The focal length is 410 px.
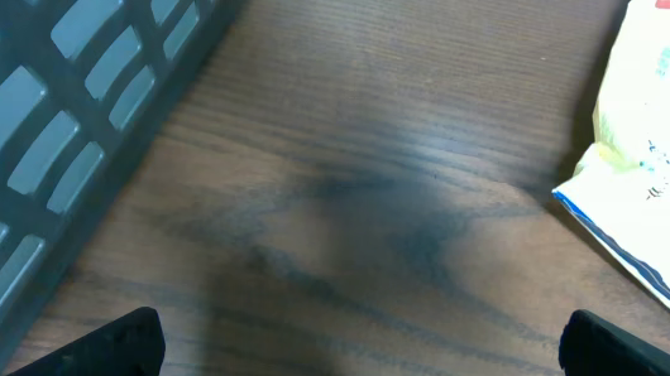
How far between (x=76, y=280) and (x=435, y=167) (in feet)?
0.563

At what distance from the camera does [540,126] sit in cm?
22.6

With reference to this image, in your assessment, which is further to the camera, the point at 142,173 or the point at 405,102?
the point at 405,102

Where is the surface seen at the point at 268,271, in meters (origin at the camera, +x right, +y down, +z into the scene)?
(-0.029, 0.038, 0.186)

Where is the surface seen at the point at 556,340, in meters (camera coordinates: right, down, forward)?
(0.104, 0.072, 0.186)

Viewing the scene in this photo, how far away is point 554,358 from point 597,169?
9.0cm

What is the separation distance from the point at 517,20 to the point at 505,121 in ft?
0.252

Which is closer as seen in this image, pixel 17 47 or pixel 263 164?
pixel 17 47

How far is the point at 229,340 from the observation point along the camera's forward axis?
0.575ft

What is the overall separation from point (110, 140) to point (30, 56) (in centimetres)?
5.7

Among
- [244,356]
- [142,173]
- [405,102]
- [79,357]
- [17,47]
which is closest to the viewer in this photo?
[79,357]

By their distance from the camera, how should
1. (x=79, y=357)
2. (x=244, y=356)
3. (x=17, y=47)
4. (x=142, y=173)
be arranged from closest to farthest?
(x=79, y=357), (x=17, y=47), (x=244, y=356), (x=142, y=173)

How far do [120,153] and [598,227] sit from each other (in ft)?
0.703

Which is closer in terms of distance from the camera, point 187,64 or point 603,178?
point 603,178

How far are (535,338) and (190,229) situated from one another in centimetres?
16.7

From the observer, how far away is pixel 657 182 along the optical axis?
0.586ft

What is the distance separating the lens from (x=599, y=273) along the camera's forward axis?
19.9 centimetres

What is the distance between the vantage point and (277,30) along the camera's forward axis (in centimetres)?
23.3

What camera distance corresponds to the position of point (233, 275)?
0.184 metres

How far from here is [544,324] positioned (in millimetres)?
188

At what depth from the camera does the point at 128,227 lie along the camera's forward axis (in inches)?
7.38

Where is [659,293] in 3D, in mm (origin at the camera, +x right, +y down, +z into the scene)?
(146, 48, 175)

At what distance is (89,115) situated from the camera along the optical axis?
14.9cm
